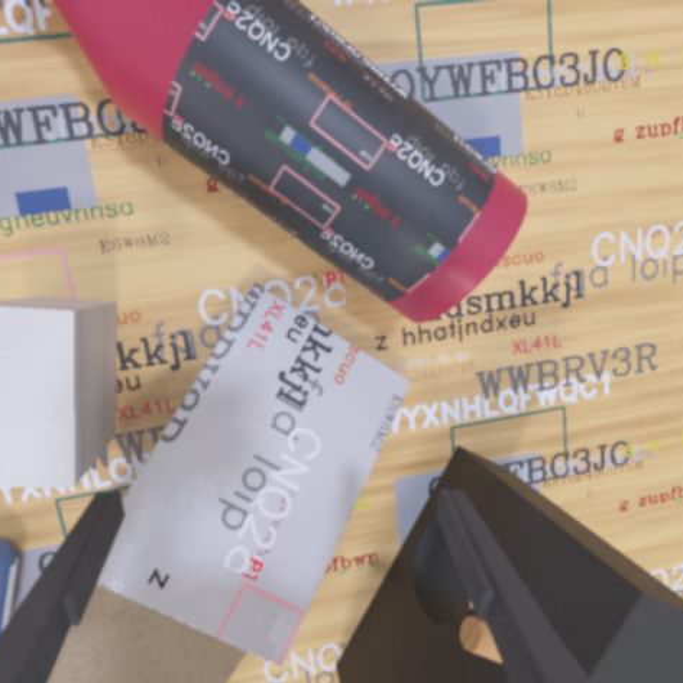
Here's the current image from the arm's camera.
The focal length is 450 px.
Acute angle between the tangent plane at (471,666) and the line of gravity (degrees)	0
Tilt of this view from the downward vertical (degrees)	15
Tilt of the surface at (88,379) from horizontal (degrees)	90
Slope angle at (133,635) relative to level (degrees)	0
